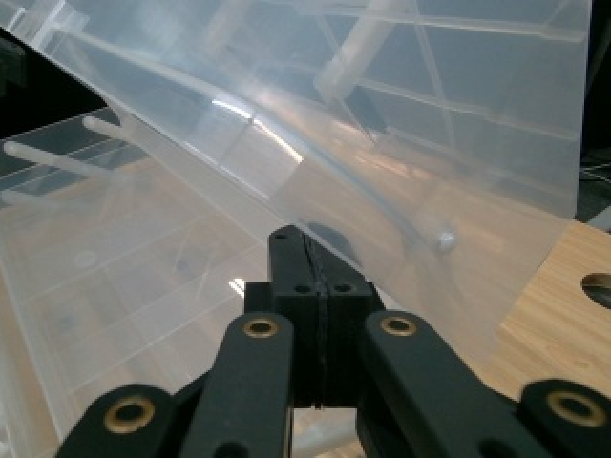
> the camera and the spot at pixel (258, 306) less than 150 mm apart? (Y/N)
Y
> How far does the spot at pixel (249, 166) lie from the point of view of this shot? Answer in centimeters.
around 9.7 cm
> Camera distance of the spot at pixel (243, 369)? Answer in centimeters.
around 6.0 cm
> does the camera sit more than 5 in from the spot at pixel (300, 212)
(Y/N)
N
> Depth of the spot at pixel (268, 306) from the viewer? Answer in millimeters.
around 86 mm
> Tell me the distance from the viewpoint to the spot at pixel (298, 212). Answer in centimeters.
around 9.6 cm
